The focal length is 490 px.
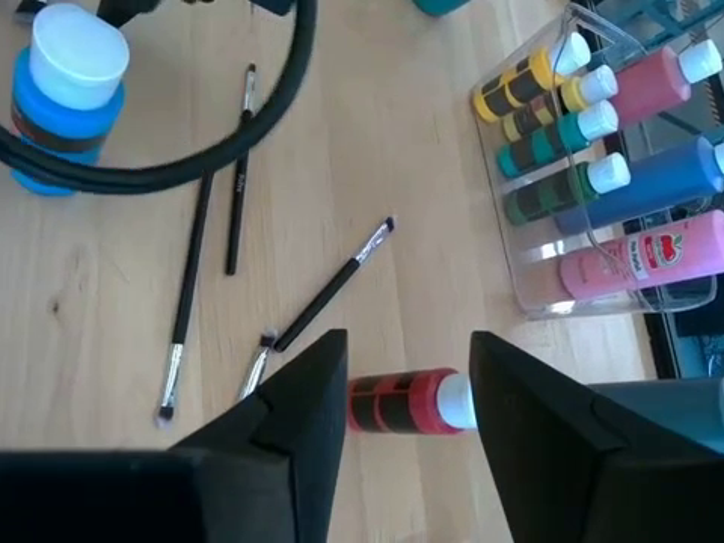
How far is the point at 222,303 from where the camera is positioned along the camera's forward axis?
0.878 feet

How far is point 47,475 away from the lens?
0.035 meters

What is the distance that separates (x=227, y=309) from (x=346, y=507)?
13.3 cm

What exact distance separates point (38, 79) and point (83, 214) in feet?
0.288

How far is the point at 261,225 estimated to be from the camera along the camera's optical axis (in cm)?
29.4

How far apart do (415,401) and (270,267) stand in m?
0.114

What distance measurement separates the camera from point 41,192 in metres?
0.225

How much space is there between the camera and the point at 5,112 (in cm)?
22.7

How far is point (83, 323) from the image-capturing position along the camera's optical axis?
22.6cm

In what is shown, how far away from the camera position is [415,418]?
24.9 centimetres

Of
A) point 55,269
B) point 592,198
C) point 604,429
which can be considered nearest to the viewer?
point 604,429

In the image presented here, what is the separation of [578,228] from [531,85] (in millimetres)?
128

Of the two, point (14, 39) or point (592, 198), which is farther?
point (592, 198)

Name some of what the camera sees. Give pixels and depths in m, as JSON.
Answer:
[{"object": "blue bottle", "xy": [67, 118], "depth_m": 0.172}, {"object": "upright red bottle", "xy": [408, 406], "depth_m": 0.252}]

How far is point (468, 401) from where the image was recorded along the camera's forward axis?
8.93 inches

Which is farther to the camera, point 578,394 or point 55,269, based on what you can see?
point 55,269

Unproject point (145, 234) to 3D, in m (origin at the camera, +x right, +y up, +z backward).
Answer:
(-0.111, 0.019, -0.252)

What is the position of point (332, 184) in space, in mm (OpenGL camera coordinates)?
(-20, 59, -334)
